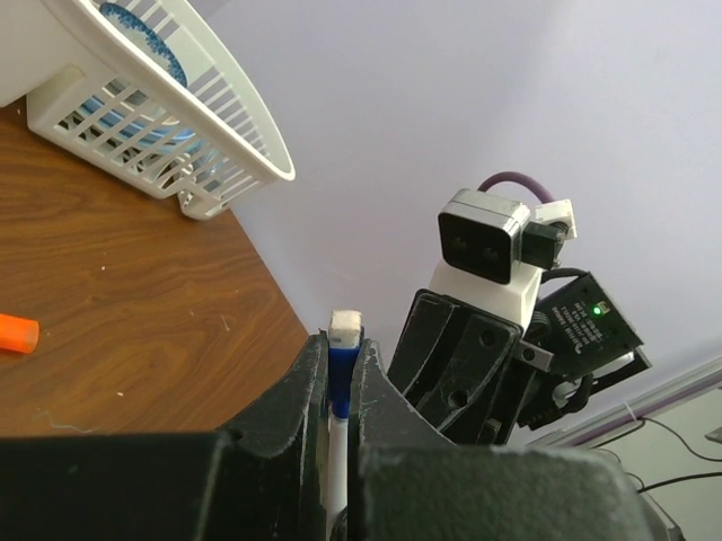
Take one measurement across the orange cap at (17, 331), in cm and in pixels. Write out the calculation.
True span ≈ 2.4 cm
Opposite edges: (14, 350), (21, 318)
Apparent span = √((21 − 14)² + (350 − 318)²) = 33 px
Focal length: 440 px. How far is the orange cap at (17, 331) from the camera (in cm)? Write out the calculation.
Depth = focal length × true span ÷ apparent span = 440 × 2.4 ÷ 33 = 32.0 cm
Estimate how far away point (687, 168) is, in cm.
71.0
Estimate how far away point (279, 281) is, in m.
0.88
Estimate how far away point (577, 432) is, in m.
0.80
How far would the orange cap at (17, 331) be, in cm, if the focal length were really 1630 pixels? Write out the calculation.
Depth = focal length × true span ÷ apparent span = 1630 × 2.4 ÷ 33 = 118.5 cm
